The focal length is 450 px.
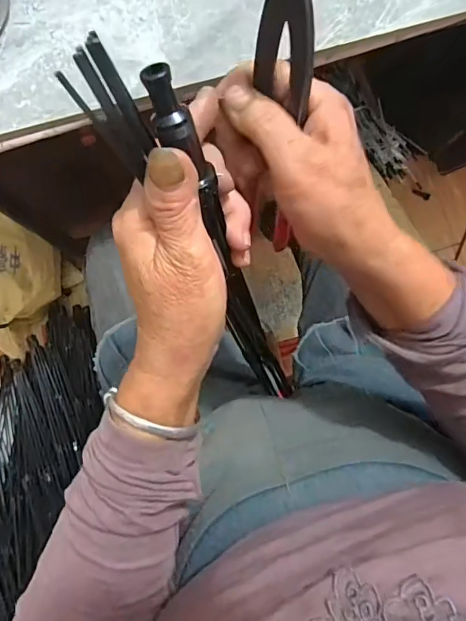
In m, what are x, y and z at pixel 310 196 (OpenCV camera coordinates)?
(0.039, -0.059, 0.223)

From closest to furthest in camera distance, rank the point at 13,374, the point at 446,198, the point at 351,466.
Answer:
the point at 351,466, the point at 13,374, the point at 446,198

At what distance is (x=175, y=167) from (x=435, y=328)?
6.75 inches

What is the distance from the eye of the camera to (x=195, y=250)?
0.680ft

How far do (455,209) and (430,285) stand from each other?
1024 mm

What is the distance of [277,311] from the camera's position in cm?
110.4

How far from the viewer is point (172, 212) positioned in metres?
0.196

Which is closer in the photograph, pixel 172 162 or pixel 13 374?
pixel 172 162

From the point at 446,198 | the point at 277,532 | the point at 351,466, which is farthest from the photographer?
the point at 446,198

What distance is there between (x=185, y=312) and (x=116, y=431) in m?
0.080

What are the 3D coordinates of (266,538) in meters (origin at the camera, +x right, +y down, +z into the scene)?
(0.017, 0.124, 0.284)

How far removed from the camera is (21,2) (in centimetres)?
34.2

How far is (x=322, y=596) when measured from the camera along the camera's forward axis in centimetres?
23.2

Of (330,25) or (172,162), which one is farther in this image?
(330,25)

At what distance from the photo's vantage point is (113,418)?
0.827ft

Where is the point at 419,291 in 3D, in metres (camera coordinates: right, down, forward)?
(0.101, -0.013, 0.255)

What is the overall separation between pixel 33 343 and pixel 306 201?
2.836ft

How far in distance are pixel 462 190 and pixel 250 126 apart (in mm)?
1099

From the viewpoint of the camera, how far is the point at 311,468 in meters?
0.340

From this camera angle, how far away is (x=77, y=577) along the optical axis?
270 mm

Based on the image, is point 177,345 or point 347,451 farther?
point 347,451

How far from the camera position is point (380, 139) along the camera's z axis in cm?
109.1

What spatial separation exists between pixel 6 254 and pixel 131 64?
0.686 meters
